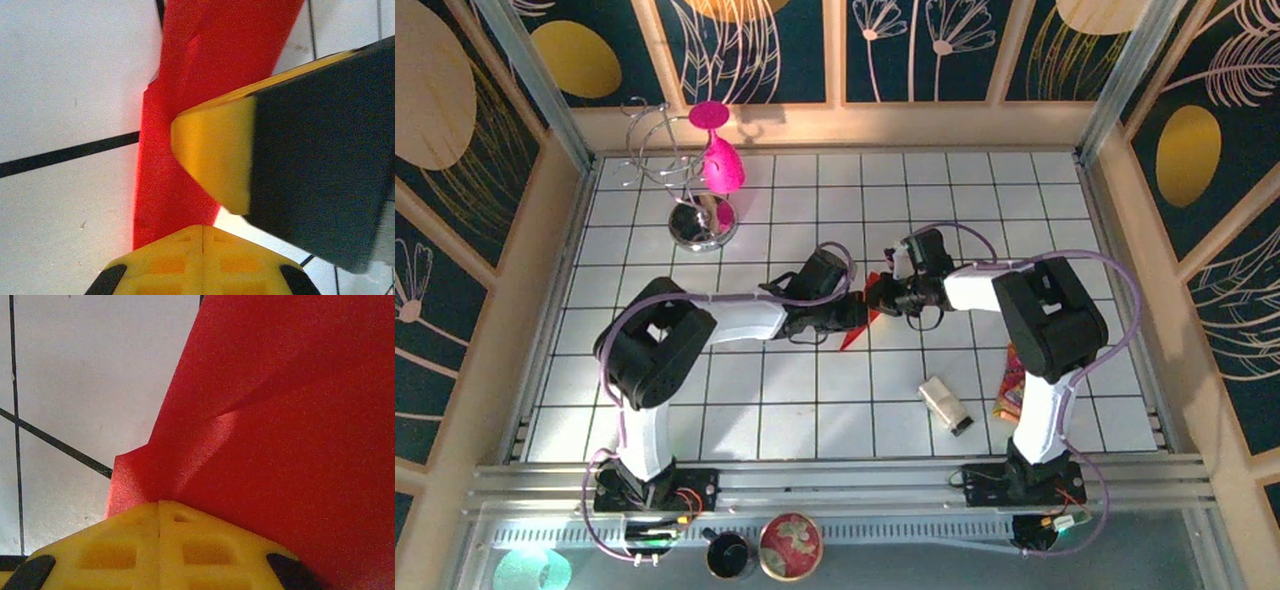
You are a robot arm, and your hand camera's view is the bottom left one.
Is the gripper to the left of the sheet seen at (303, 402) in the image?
Yes.

